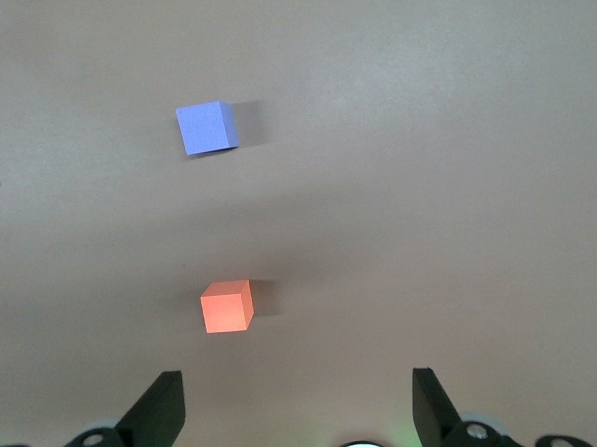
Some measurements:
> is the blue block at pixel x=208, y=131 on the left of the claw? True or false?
True
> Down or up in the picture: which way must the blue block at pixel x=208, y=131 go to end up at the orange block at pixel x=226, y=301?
down
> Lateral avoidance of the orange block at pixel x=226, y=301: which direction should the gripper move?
right
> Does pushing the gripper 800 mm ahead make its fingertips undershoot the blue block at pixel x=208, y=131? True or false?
False
